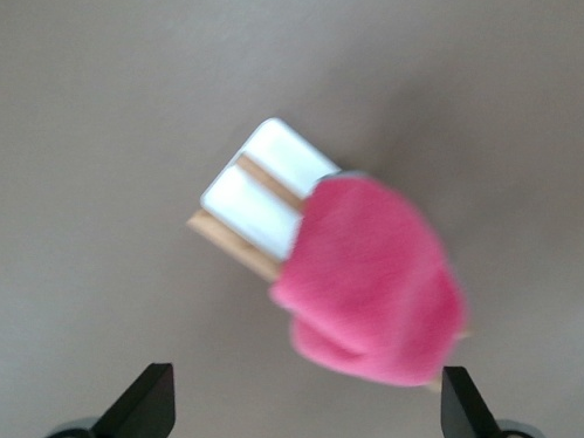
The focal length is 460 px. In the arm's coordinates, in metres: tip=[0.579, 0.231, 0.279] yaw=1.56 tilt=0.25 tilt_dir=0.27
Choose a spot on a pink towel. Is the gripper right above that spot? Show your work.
Pink towel: at (371, 292)
Going straight down, the gripper lands at: (307, 218)
Offset right in the picture ~ 0.044 m
Offset up in the picture ~ -0.055 m
Picture right, in the arm's axes = (cos(yaw), sin(yaw)) = (cos(1.56), sin(1.56)) = (0.011, 1.000)
Picture up, in the arm's axes = (-sin(yaw), cos(yaw)) = (-1.000, 0.011)
Move = offset right * picture right + offset up * picture up = 0.044 * (0.011, 1.000) + (-0.055) * (-1.000, 0.011) = (0.055, 0.043) m
Goal = tip + move = (0.579, 0.231) + (0.055, 0.043) = (0.634, 0.274) m
Length of the move = sqrt(0.055**2 + 0.043**2) = 0.070 m
Lined up (within 0.02 m)? 0.070 >= 0.02, so no
